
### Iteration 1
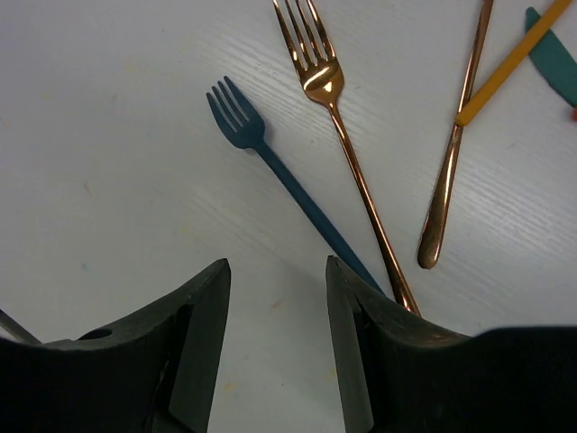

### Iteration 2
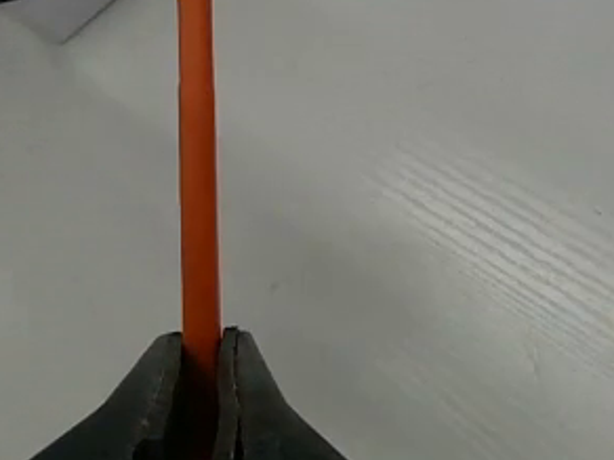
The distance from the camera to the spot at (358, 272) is 323 mm.
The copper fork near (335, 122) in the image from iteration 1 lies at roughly 198 mm from the camera.
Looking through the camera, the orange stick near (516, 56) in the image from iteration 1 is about 172 mm away.
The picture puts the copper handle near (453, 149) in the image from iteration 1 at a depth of 186 mm.
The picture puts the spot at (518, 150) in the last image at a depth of 311 mm.
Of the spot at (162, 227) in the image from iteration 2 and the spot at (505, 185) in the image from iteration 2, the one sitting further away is the spot at (162, 227) in the image from iteration 2.
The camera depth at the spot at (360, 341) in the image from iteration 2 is 314 mm.
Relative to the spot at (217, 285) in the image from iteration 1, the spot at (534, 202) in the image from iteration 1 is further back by 62 mm.
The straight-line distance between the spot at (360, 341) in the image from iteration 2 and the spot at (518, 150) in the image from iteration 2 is 91 mm.
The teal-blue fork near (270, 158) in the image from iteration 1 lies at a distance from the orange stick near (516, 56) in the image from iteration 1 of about 134 mm.
